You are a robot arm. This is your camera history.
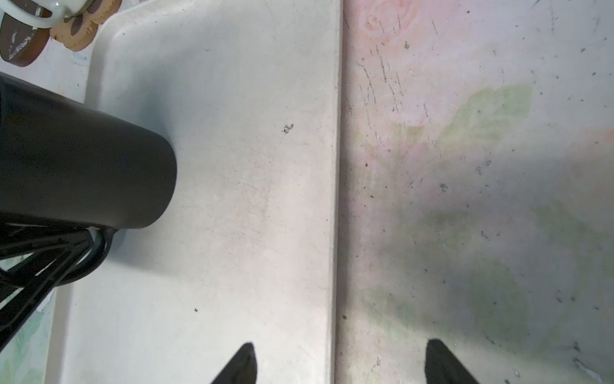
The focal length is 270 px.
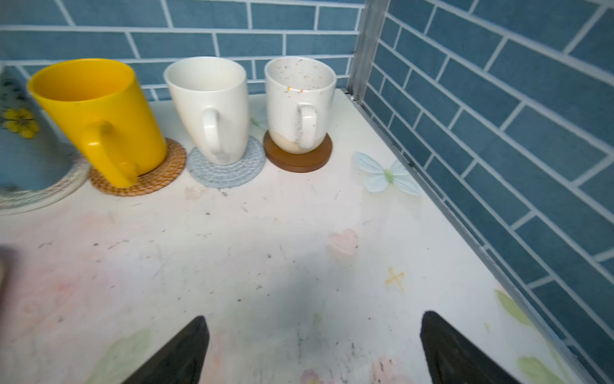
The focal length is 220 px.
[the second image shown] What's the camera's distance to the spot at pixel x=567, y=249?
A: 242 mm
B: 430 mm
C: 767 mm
A
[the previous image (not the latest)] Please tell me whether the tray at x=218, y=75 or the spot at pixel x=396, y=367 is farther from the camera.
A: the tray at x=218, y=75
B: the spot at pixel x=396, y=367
A
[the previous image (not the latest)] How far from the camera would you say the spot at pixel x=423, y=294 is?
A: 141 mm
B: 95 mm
A
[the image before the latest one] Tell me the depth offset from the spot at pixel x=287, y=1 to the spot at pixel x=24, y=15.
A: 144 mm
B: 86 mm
B
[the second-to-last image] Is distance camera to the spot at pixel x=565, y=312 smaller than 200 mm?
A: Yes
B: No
A
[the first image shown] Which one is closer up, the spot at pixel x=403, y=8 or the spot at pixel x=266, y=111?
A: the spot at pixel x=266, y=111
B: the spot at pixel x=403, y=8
B
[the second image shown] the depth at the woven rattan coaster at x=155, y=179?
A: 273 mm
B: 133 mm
A
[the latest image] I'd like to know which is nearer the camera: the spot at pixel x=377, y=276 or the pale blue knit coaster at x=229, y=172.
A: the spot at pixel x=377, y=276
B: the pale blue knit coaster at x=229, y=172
A
